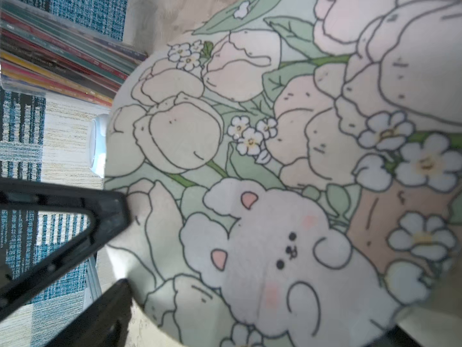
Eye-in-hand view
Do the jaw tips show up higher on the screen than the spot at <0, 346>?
yes
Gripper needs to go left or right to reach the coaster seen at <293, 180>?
right
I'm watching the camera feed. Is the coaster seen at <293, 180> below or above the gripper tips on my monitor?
above
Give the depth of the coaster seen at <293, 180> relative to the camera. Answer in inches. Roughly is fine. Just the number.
4
